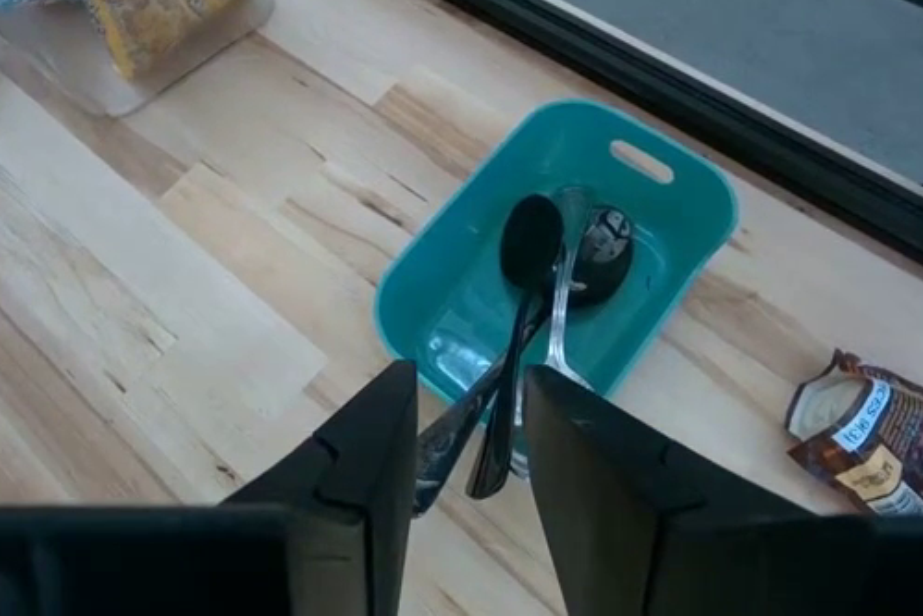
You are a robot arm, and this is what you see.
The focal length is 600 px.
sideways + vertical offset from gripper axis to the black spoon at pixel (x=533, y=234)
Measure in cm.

right 4.7, down 2.4

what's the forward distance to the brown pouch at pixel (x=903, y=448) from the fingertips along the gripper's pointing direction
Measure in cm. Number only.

11.0

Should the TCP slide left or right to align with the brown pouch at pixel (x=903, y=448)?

right

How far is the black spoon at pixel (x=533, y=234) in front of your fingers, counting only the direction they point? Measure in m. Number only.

0.192

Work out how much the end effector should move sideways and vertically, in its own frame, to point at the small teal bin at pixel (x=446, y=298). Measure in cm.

right 0.4, down 5.6

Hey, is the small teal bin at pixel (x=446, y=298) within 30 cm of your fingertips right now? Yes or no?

Yes.

